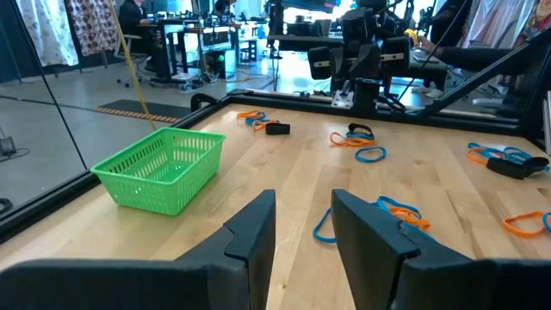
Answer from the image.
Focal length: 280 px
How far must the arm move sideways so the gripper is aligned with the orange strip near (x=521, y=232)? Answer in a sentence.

The off-center distance of the orange strip near (x=521, y=232) from the gripper centerline is 28cm to the right.

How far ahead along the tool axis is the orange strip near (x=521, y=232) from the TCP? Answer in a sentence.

The forward offset of the orange strip near (x=521, y=232) from the gripper's fingertips along the gripper's axis is 19cm.

